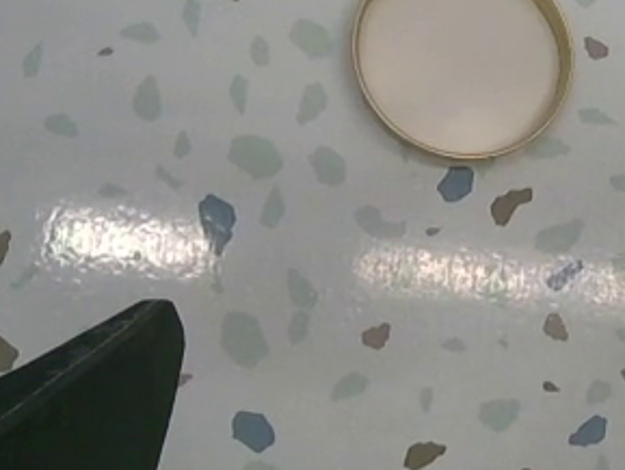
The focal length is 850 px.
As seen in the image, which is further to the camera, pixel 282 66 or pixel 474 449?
pixel 282 66

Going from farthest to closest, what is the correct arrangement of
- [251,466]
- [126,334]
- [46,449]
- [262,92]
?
[262,92] → [251,466] → [126,334] → [46,449]

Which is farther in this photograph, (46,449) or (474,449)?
(474,449)

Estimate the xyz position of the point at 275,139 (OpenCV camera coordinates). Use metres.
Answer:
(-0.013, -0.035, 0.316)

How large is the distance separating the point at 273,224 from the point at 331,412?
70 mm

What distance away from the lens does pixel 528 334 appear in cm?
30.7

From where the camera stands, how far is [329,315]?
307mm

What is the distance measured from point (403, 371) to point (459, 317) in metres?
0.028

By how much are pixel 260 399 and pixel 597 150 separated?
157 millimetres

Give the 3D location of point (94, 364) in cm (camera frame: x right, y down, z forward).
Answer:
(-2.8, 1.7, 11.8)

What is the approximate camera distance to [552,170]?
0.316 meters

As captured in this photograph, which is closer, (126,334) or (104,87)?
(126,334)

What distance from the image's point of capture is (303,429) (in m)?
0.301

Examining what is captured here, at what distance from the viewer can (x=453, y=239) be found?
0.311 meters

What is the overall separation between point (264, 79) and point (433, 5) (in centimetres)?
7.2

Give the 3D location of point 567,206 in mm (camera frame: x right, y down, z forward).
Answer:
(98, -11, 314)

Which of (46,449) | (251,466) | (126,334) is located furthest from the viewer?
(251,466)

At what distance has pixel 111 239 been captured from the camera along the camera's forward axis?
31.0cm

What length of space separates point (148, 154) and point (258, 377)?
0.291ft

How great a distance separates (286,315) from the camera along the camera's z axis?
30.7 cm

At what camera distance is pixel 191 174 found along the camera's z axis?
0.314 metres

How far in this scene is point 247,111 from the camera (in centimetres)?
31.7

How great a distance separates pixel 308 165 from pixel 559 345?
0.114 m
